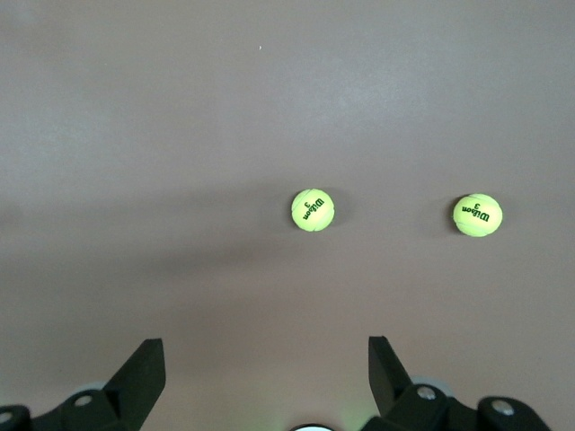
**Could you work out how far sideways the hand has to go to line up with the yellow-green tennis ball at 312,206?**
Right 4.9 cm.

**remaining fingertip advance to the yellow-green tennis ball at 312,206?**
37.3 cm.

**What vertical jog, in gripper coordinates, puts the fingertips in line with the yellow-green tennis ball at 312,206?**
Up 3.3 cm.

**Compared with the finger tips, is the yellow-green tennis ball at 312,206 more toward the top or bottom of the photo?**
Top.

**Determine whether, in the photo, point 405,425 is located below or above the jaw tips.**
Below.

